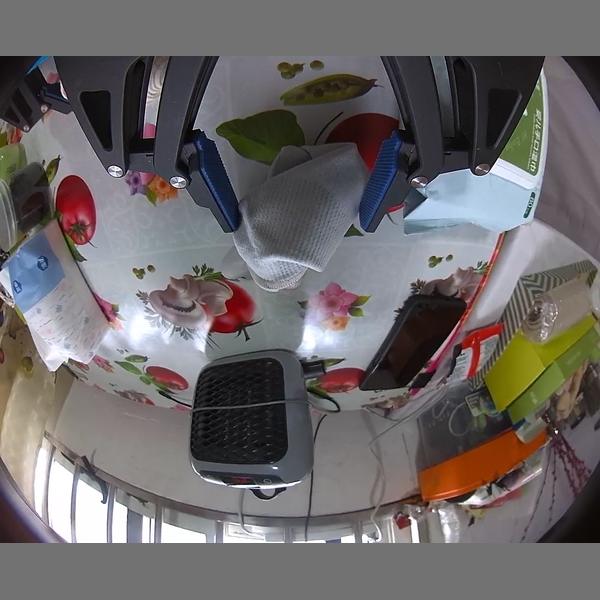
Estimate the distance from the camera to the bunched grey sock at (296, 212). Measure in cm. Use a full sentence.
Measured from the camera, the bunched grey sock at (296, 212) is 9.4 centimeters away.
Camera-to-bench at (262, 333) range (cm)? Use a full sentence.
The depth of the bench at (262, 333) is 21.1 centimeters.
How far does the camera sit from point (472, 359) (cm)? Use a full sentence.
The camera is separated from point (472, 359) by 22.8 centimeters.
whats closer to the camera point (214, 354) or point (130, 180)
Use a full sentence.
Of point (130, 180) and point (214, 354), the one nearer the lens is point (130, 180).
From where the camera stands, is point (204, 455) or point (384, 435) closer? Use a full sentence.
When point (204, 455) and point (384, 435) are compared by distance to the camera, the closer is point (204, 455).
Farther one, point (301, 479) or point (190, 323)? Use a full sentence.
Of point (301, 479) and point (190, 323), the one sitting further away is point (190, 323).
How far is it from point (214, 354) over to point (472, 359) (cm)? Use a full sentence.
Taking depth into account, point (214, 354) and point (472, 359) are 31.6 centimeters apart.
